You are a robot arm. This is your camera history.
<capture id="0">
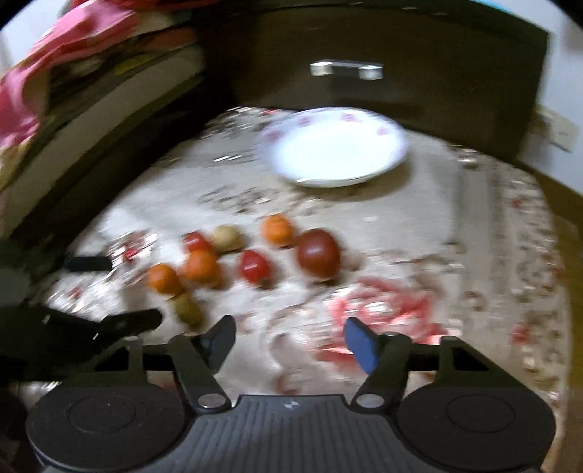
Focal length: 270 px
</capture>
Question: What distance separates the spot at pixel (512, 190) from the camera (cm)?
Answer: The camera's distance to the spot at pixel (512, 190) comes out to 25.1 centimetres.

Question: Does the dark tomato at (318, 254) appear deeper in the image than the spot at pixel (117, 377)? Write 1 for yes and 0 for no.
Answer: 1

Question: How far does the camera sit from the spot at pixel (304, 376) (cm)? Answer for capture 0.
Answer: Judging by eye, the spot at pixel (304, 376) is 17.4 centimetres from the camera.

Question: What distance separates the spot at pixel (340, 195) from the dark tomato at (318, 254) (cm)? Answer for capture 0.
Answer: Measured in 3D, the distance from the spot at pixel (340, 195) to the dark tomato at (318, 254) is 11.2 centimetres.

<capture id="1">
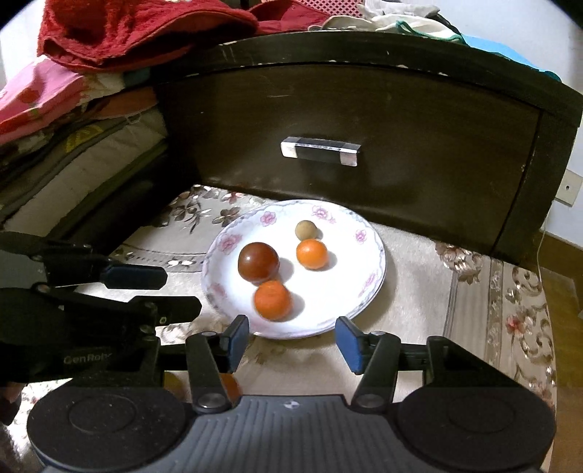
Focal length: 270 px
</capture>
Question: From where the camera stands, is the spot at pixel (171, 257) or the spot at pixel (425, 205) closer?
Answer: Between the spot at pixel (171, 257) and the spot at pixel (425, 205), the one more in the foreground is the spot at pixel (425, 205).

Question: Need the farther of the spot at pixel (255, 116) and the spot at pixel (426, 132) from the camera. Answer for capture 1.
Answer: For the spot at pixel (255, 116) versus the spot at pixel (426, 132), the deeper object is the spot at pixel (255, 116).

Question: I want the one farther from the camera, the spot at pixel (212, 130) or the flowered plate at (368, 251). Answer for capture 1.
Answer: Of the spot at pixel (212, 130) and the flowered plate at (368, 251), the camera is farther from the spot at pixel (212, 130).

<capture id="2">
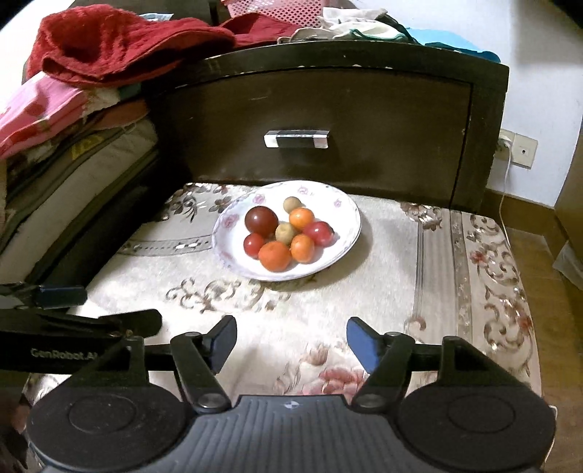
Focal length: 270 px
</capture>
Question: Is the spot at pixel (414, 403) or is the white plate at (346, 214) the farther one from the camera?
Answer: Given the spot at pixel (414, 403) and the white plate at (346, 214), the farther one from the lens is the white plate at (346, 214).

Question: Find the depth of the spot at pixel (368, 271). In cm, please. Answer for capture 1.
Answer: The camera depth at the spot at pixel (368, 271) is 25.0 centimetres.

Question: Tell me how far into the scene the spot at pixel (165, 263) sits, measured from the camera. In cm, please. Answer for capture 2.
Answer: Looking through the camera, the spot at pixel (165, 263) is about 34.1 centimetres away.

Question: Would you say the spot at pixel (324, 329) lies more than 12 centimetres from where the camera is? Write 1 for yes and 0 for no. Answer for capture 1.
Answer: 1

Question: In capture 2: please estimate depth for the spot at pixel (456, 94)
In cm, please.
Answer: Relative to the camera, the spot at pixel (456, 94) sits at a depth of 23.0 centimetres.

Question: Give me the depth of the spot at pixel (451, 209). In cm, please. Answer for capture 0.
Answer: The depth of the spot at pixel (451, 209) is 24.7 centimetres.

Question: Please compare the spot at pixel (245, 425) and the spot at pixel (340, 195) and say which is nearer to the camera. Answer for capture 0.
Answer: The spot at pixel (245, 425) and the spot at pixel (340, 195) differ in depth, and the closer of them is the spot at pixel (245, 425).

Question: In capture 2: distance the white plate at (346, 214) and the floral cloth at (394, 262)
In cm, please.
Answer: The direct distance between the white plate at (346, 214) and the floral cloth at (394, 262) works out to 8.3 centimetres.

